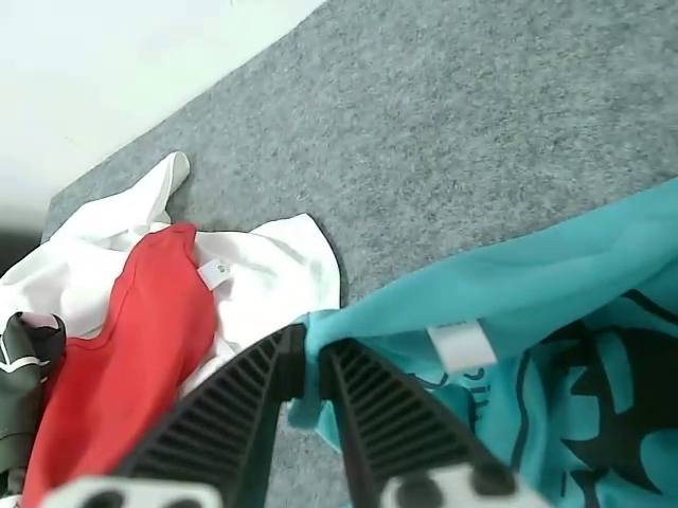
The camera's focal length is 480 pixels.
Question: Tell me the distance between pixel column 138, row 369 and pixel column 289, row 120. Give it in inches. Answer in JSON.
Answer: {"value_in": 8.1}

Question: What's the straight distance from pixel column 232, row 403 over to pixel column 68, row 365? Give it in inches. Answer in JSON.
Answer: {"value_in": 10.7}

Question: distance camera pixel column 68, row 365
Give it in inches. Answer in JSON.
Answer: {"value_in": 12.4}

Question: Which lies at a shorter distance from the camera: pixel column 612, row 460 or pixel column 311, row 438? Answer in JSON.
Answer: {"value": "pixel column 612, row 460"}

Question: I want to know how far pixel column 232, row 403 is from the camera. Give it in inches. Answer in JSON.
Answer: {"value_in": 3.8}

